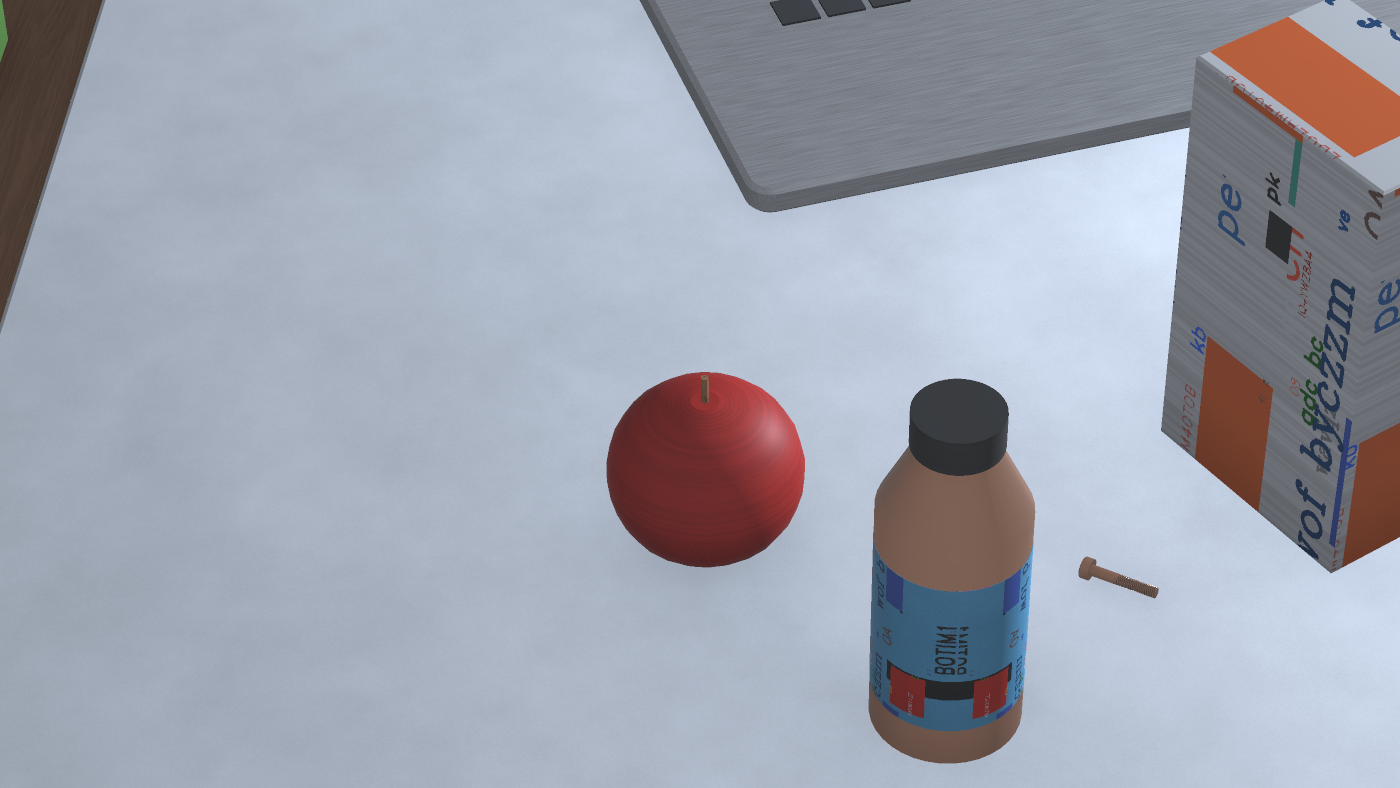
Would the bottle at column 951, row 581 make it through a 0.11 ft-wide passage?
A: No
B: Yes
A: No
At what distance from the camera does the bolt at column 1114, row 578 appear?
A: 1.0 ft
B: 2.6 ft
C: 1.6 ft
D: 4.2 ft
D: 4.2 ft
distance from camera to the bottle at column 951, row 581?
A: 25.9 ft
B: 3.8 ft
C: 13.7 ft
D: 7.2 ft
B: 3.8 ft
